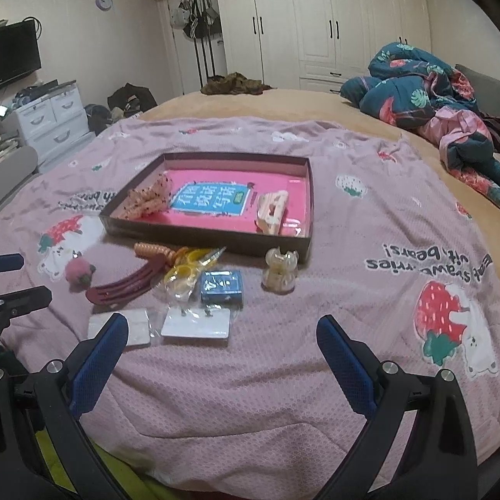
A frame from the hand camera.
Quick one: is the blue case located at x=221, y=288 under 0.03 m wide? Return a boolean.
false
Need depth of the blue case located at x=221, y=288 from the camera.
9.3 in
